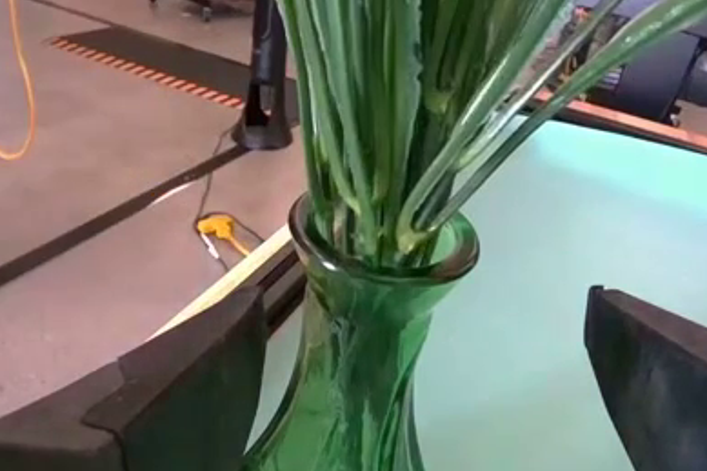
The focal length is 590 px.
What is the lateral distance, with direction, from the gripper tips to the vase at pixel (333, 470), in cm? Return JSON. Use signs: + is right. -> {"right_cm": -2.0}
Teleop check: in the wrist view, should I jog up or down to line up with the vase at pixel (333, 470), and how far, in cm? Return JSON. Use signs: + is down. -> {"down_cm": 4.2}
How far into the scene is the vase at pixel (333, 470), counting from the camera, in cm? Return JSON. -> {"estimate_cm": 12.9}
